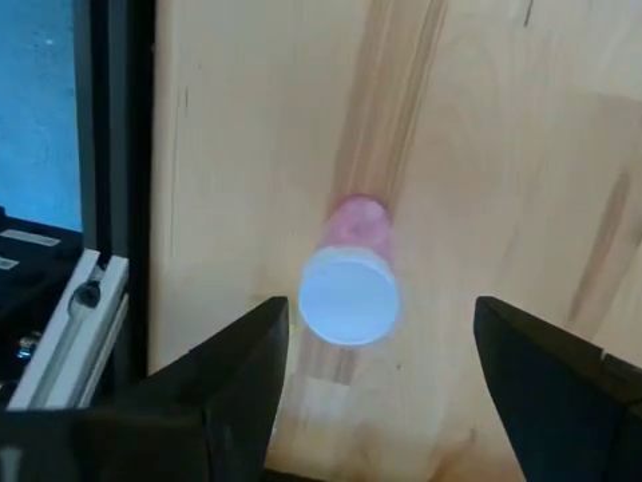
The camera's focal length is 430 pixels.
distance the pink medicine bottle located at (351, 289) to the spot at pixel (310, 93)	8.2 cm
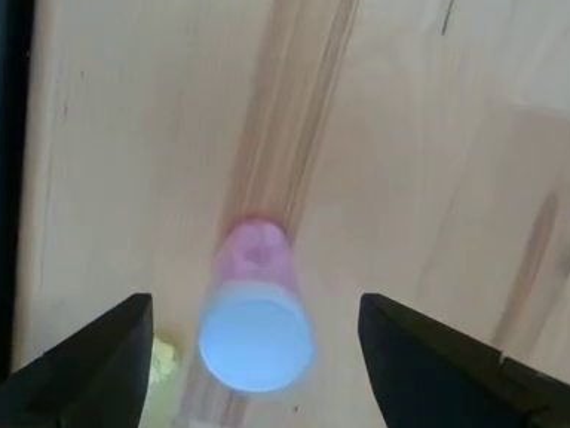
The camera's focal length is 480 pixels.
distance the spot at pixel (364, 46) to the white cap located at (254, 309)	9.1 cm
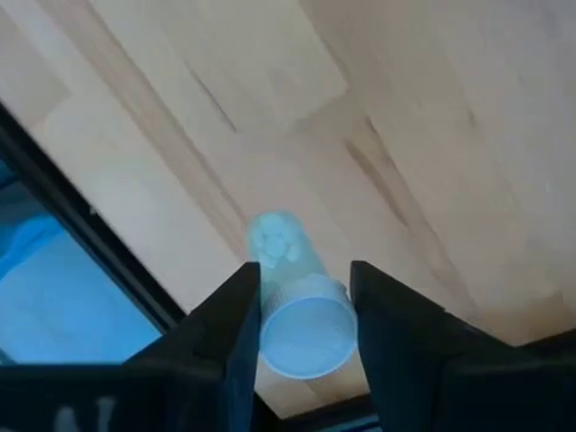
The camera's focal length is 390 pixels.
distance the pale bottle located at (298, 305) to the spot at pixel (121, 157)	19.7 cm
